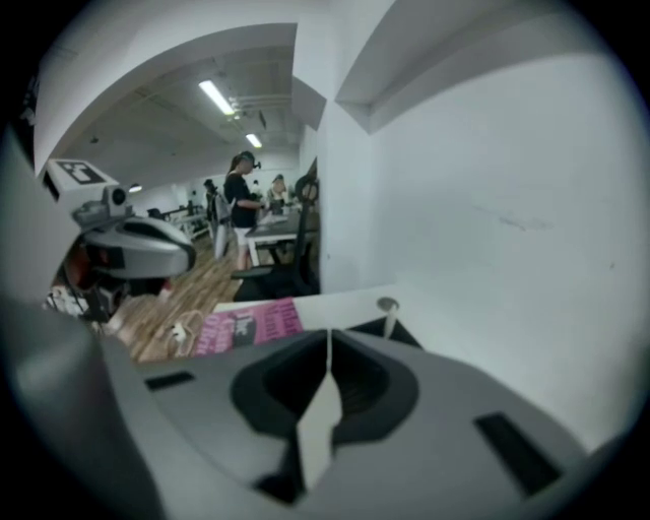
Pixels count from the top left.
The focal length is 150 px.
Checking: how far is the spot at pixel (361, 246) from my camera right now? 0.764 meters
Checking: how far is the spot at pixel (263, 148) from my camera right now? 4.825 meters
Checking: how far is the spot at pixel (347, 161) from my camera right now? 0.601 meters
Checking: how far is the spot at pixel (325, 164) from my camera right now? 0.636 meters
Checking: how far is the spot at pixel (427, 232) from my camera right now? 0.364 meters
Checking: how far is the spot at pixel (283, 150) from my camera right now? 5.025 meters
